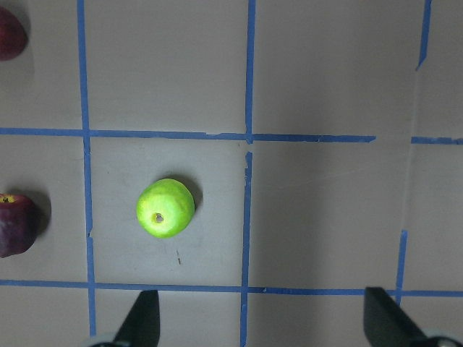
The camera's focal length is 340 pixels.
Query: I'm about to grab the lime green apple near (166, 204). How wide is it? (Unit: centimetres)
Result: Around 8.0 cm, I'd say.
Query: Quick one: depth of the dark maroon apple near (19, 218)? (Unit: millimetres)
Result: 463 mm or so.
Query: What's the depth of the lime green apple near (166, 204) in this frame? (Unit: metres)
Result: 0.443 m or so.
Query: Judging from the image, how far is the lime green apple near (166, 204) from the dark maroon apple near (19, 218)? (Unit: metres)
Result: About 0.210 m, straight-line.
